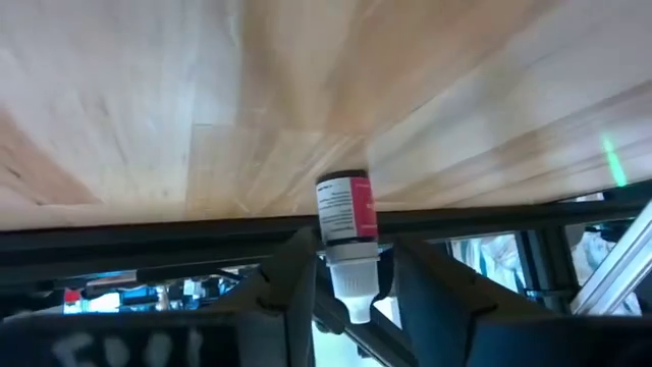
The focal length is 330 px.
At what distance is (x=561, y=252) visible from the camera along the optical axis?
25.9 centimetres

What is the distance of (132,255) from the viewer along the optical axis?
0.153 meters

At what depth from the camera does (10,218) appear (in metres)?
0.117

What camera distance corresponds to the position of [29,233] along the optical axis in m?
0.139

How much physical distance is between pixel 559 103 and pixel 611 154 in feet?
0.276

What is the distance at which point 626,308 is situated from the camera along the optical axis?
23.2 cm

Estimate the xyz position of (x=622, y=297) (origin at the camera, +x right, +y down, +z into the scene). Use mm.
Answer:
(205, 77, 227)

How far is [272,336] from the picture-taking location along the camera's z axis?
0.043 m

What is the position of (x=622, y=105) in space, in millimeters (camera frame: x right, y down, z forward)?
(73, -20, 80)

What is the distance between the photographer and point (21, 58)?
1.62 inches

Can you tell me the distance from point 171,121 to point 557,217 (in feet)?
0.941

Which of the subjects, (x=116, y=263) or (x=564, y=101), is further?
(x=116, y=263)

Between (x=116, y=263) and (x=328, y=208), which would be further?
(x=116, y=263)

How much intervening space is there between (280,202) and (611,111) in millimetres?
115

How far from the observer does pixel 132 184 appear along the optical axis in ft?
0.312

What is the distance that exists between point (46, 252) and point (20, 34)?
139mm

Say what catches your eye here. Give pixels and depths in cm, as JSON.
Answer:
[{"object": "red food coloring bottle", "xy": [346, 213], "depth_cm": 10.6}]
